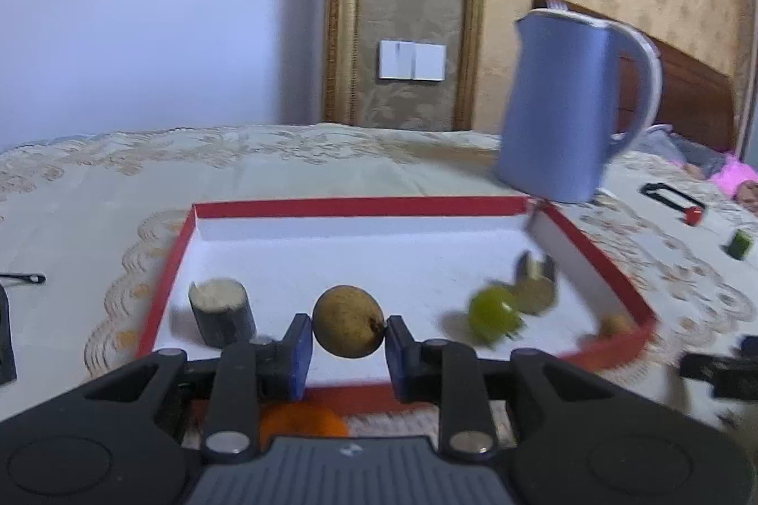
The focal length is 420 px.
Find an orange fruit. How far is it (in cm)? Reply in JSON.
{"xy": [304, 421], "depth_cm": 15.7}
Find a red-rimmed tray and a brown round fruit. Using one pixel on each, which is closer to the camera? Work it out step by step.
Red-rimmed tray: at (362, 206), depth ≈ 34.3 cm
Brown round fruit: at (347, 320), depth ≈ 13.8 cm
Compare the depths: 13.8 < 34.3
Closer to the camera: brown round fruit
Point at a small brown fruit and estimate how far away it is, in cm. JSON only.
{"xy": [614, 324], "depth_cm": 22.7}
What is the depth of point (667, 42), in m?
1.278
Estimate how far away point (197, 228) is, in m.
0.320
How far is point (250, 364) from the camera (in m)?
0.088
